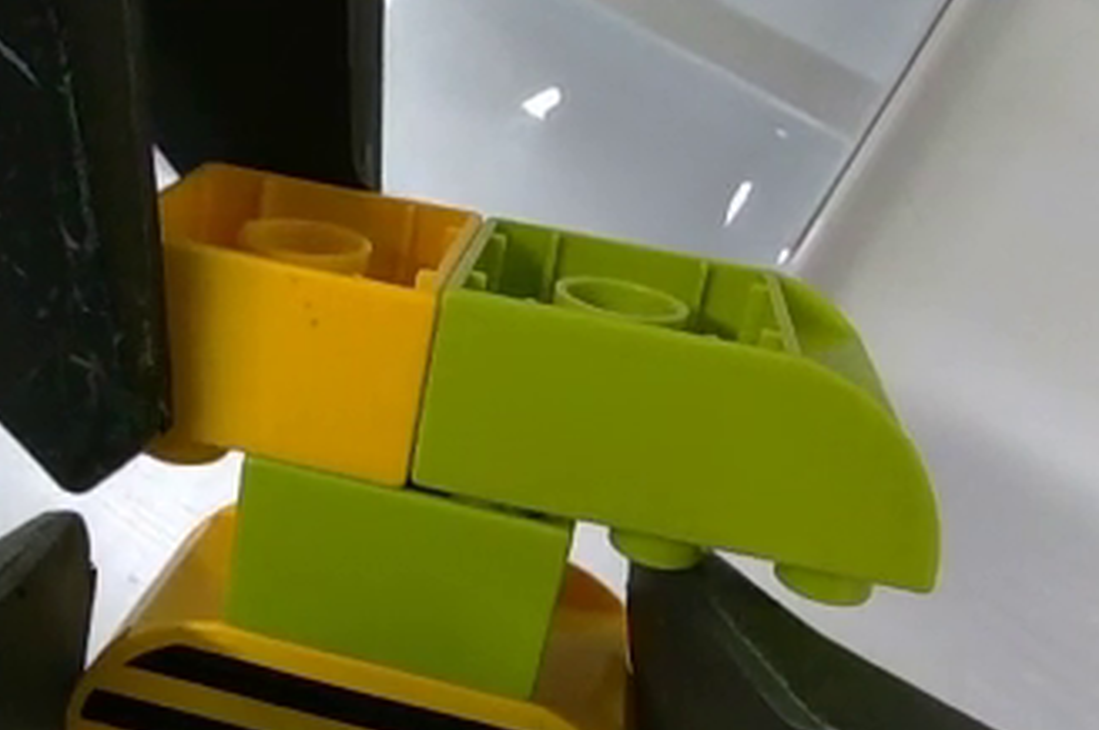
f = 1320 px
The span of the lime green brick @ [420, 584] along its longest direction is 3.0 centimeters.
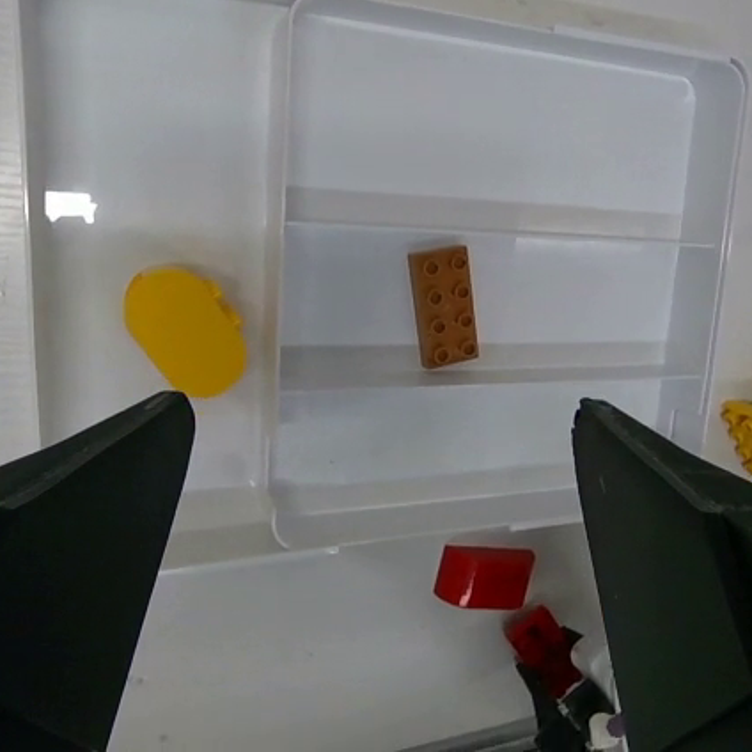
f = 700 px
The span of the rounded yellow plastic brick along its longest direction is 6.3 centimeters.
